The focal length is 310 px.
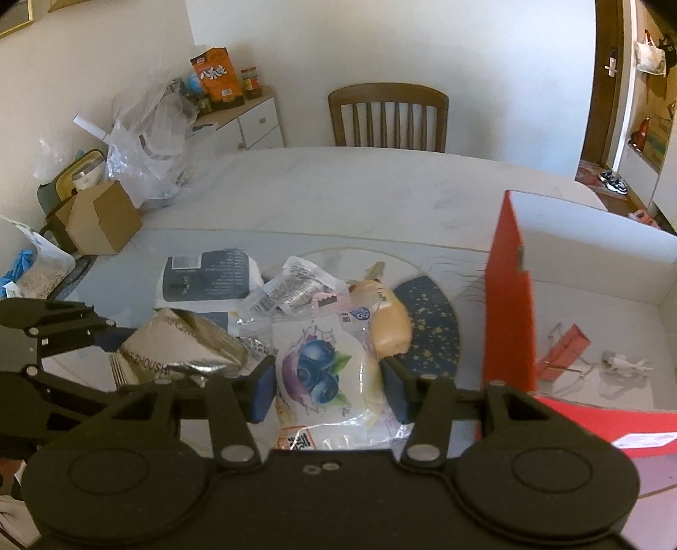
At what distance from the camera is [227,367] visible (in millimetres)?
175

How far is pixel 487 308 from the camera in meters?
0.292

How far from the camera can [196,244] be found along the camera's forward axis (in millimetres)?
439

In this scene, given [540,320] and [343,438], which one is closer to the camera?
[343,438]

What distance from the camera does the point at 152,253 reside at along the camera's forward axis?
1.448ft

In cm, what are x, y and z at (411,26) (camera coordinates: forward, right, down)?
(79.7, 27.6, -92.8)

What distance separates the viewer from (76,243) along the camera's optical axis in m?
0.461

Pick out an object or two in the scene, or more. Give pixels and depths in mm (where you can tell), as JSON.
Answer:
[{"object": "open orange box", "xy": [507, 304], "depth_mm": 217}, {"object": "clear blueberry-print bread bag", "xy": [322, 376]}]

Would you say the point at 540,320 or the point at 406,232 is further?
the point at 406,232

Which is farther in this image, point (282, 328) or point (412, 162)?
point (412, 162)

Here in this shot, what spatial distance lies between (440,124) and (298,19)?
688 millimetres

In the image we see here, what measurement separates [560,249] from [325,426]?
30.6 cm

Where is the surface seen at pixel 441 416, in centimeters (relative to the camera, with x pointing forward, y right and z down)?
(7.2, 2.7, 3.2)

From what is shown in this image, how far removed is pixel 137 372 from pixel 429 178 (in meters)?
0.493

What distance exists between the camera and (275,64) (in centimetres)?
102.5

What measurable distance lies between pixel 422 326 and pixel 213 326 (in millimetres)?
194

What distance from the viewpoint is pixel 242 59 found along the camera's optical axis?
1030 mm

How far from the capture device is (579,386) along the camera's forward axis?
0.702 ft
